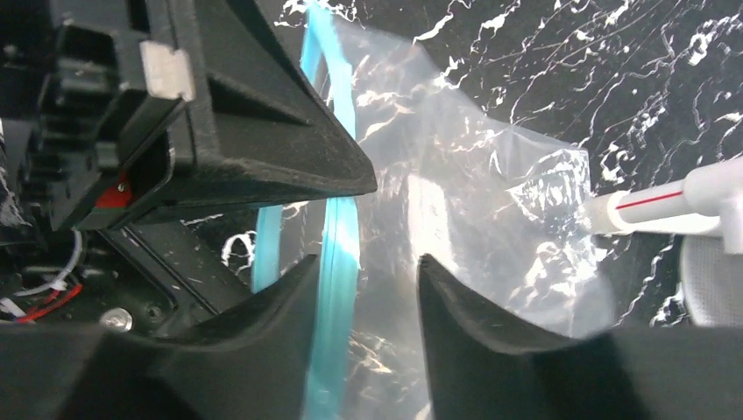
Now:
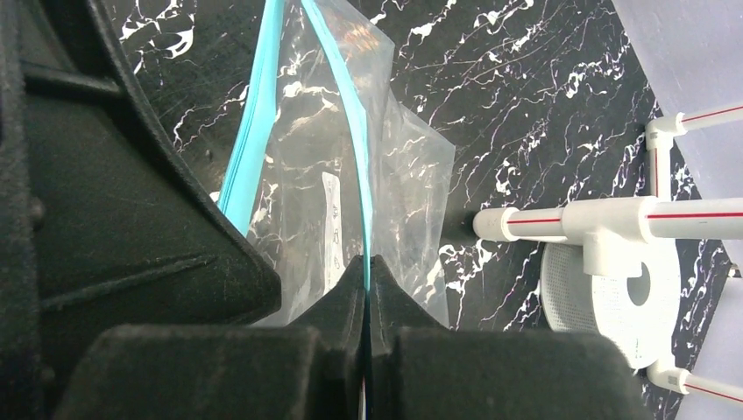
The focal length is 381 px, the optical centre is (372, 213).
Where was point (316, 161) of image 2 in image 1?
[392, 163]
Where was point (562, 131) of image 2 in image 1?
[689, 103]
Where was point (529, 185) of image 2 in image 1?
[649, 169]
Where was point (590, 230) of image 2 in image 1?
[725, 197]
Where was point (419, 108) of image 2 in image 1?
[498, 100]
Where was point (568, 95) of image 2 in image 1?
[692, 61]
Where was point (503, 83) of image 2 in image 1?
[599, 61]
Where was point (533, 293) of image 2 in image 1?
[673, 299]
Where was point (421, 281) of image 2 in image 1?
[519, 282]
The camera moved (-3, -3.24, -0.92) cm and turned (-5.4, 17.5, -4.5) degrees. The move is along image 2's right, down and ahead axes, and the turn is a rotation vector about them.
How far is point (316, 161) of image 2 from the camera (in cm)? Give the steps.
Same point in image 1: (392, 163)
Lens distortion: small
Corrected for the turn = (392, 163) rotated by (5.4, -17.5, 4.5) degrees = (278, 121)
Shift in y = 121 - 161 = -40 px
Pixels from centre = 121 - 213 = -92 px
Depth = (focal length * move down - pixels from centre * move ahead) / shift = (381 * (-3.24) - (-92) * (-0.92)) / (-40) = (-1234.44 - 84.64) / (-40) = -1319.08 / (-40) = 33.0 cm
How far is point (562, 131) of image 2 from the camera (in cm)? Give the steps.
Same point in image 1: (689, 103)
Lens distortion: small
Corrected for the turn = (689, 103) rotated by (5.4, -17.5, 4.5) degrees = (540, 104)
Shift in y = 104 - 131 = -27 px
Pixels from centre = 104 - 213 = -109 px
Depth = (focal length * move down - pixels from centre * move ahead) / shift = (381 * (-3.24) - (-109) * (-0.92)) / (-27) = (-1234.44 - 100.28) / (-27) = -1334.72 / (-27) = 49.4 cm
